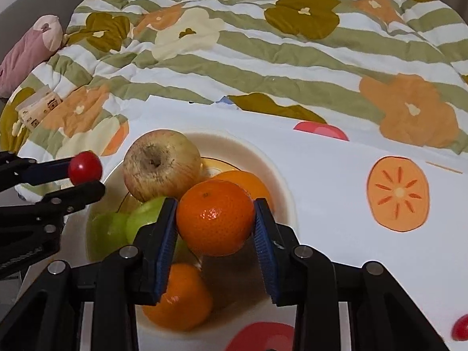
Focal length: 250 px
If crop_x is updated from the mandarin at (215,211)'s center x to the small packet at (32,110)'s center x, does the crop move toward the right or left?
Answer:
Left.
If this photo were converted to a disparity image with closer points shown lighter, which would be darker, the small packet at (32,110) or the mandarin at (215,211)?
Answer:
The small packet.
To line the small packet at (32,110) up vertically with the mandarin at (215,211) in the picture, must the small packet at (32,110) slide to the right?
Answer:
Yes.
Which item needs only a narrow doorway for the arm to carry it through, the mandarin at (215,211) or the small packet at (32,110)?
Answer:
The mandarin.
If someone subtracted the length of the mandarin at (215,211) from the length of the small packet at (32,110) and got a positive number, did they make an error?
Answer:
No.
